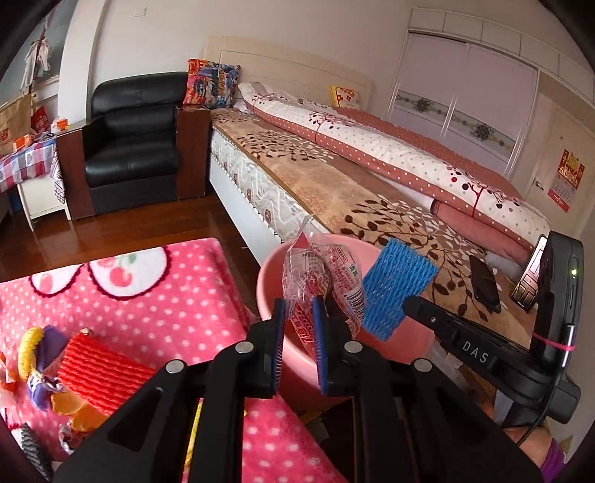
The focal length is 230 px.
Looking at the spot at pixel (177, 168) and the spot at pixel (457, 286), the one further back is the spot at pixel (177, 168).
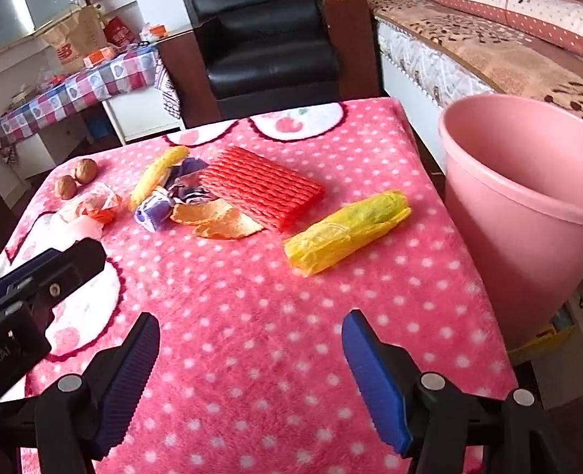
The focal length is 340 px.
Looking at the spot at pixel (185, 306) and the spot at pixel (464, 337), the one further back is the spot at pixel (185, 306).
